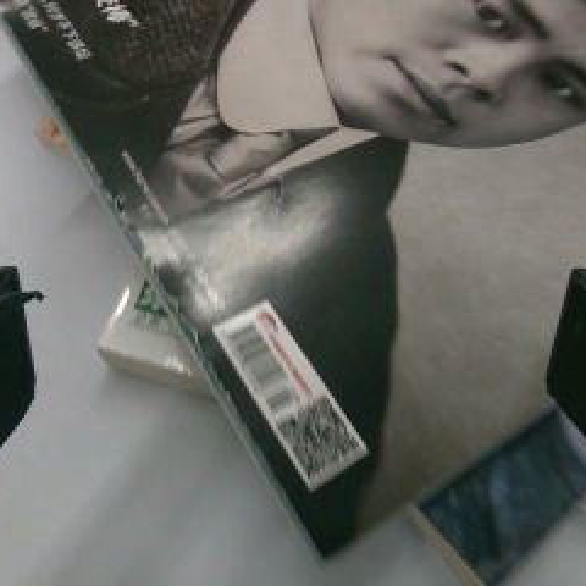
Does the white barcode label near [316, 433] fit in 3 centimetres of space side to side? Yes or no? Yes
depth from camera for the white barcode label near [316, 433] That's 10.8 centimetres.
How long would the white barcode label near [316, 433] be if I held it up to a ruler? I'd guess 4.0 centimetres.
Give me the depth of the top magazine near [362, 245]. It's 13.0 centimetres away.
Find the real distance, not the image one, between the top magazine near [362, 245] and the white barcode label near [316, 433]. Best guess: 4.8 centimetres.
